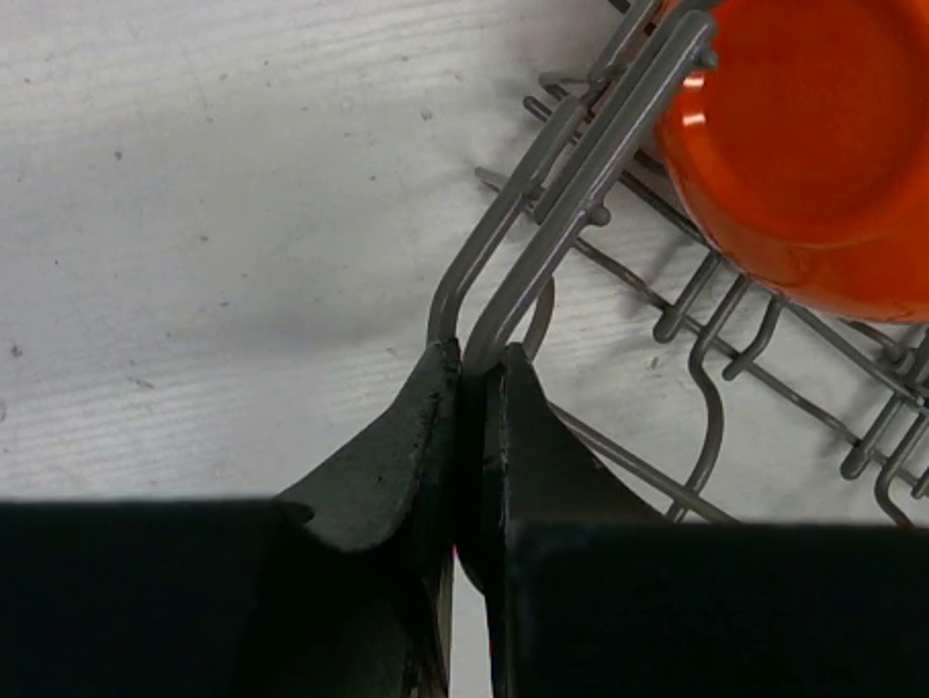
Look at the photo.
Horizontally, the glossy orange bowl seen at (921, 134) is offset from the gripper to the right.
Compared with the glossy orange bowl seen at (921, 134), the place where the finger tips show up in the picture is lower.
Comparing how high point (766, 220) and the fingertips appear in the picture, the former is higher.
